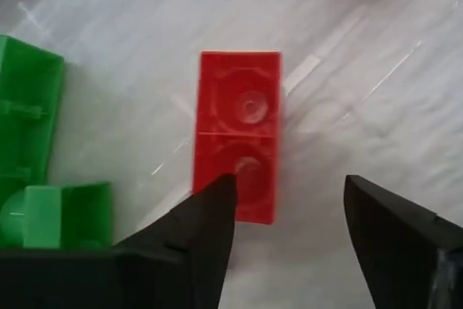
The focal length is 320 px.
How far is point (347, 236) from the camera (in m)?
0.138
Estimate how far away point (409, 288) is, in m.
0.066
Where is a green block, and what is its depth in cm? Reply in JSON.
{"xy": [1, 141], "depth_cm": 14.5}
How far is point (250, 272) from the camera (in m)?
0.142
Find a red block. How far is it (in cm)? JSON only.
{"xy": [240, 136], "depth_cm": 10.9}
